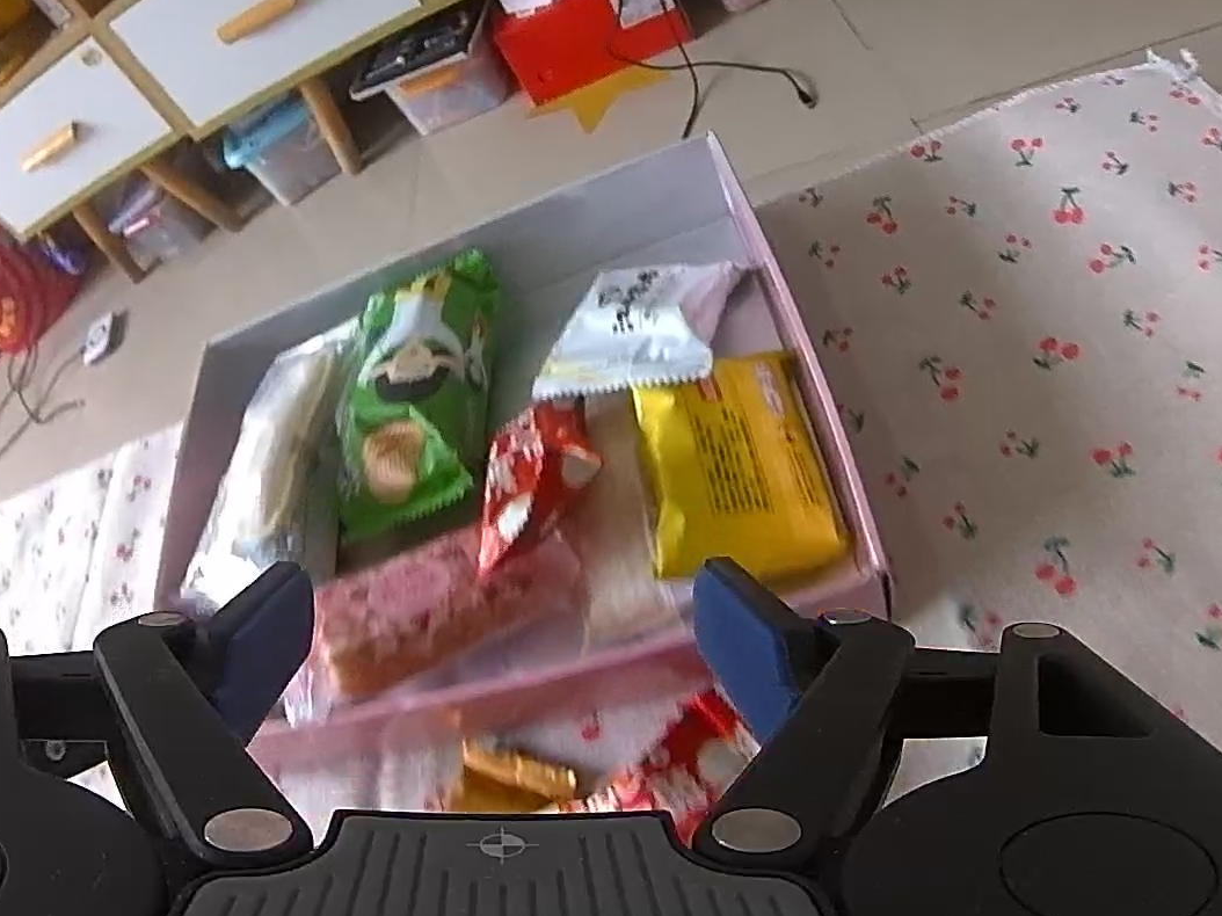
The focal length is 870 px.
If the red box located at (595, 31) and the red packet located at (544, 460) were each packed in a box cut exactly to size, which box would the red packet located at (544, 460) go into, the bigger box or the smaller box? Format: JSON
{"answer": "the smaller box"}

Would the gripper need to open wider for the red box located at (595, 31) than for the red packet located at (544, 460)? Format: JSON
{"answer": "yes"}

